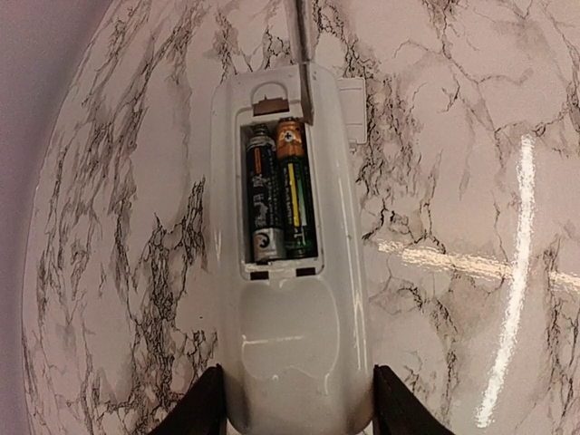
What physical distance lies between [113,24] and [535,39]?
0.531 meters

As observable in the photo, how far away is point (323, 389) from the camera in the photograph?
79 millimetres

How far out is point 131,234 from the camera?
25.8cm

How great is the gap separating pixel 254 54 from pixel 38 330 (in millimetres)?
440

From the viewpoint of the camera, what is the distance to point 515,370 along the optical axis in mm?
151

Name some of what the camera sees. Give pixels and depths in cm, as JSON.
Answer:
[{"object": "batteries", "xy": [281, 195], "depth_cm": 9.0}, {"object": "remote control", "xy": [295, 349], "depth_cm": 8.2}]

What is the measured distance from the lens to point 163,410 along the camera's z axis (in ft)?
0.736

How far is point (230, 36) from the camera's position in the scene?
258 millimetres

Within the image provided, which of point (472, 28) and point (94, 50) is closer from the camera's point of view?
point (472, 28)

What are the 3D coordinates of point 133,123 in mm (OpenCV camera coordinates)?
(-170, -105, 280)

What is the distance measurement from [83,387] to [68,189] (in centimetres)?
23.8

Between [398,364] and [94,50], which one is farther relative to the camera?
[94,50]

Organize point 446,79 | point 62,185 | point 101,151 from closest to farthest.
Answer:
1. point 446,79
2. point 101,151
3. point 62,185

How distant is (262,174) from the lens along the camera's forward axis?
0.092 m

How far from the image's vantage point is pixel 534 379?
5.69 inches

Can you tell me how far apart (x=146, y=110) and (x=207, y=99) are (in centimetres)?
7.9

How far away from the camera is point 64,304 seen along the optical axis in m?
0.284

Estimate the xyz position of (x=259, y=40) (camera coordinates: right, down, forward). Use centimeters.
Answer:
(-3.3, -16.8, 24.6)
